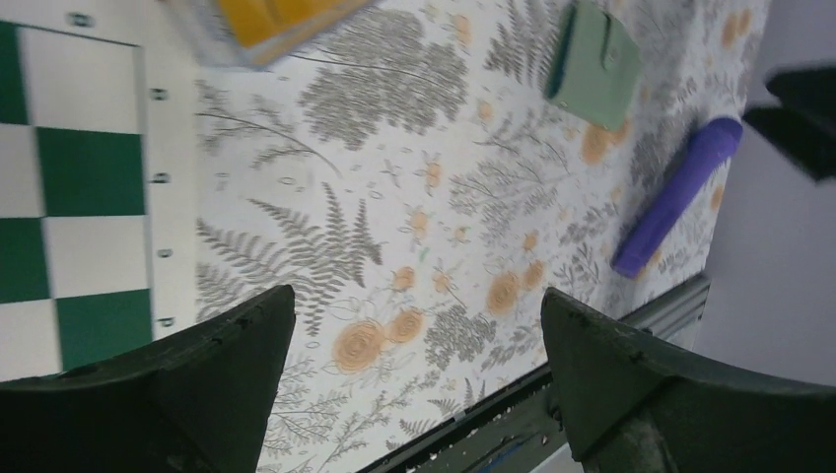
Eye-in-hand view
Would the green cover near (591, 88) remain out ahead of the end effector after it moves 100 mm forward?
=> Yes.
does the gripper need to shift right to line up with the green cover
=> Yes.
